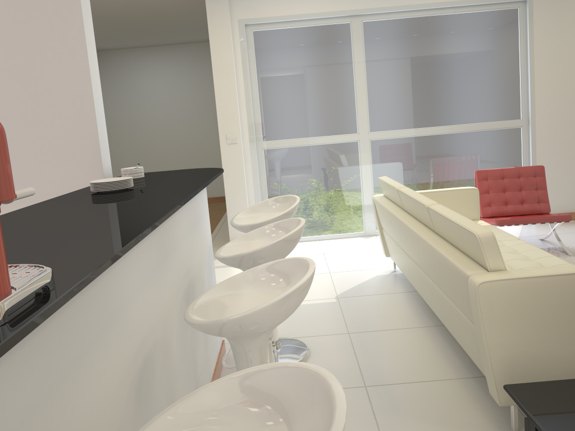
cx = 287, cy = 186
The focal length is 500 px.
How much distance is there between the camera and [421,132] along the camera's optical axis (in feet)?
19.7

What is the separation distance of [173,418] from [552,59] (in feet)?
20.4

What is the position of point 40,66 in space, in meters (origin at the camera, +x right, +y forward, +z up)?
(-1.50, 3.02, 0.73)

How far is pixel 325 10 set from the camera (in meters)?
5.76

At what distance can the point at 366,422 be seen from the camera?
242 centimetres

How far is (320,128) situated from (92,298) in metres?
4.92

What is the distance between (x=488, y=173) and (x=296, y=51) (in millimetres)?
2562

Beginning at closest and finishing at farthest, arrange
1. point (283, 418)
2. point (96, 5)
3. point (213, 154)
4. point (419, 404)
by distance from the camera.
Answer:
1. point (283, 418)
2. point (419, 404)
3. point (96, 5)
4. point (213, 154)

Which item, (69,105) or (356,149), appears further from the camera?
(356,149)

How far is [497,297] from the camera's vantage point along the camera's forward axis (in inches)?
83.8

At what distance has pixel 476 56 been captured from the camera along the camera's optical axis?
19.4 ft

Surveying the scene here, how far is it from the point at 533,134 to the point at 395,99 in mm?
1710

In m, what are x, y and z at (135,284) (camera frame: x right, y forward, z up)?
(-0.49, 1.60, -0.32)

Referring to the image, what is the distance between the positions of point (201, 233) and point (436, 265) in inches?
52.6

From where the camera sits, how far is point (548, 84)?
5885 mm

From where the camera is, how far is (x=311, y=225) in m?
6.14

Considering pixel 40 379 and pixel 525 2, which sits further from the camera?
pixel 525 2

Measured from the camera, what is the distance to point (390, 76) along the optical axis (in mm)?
5921

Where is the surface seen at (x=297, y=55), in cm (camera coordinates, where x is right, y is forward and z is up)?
(12, 588, 154)

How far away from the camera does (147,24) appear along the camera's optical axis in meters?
7.84

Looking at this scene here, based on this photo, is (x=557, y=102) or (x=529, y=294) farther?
(x=557, y=102)

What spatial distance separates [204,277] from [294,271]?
119cm

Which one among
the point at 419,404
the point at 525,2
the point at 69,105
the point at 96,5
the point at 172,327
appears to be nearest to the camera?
the point at 172,327
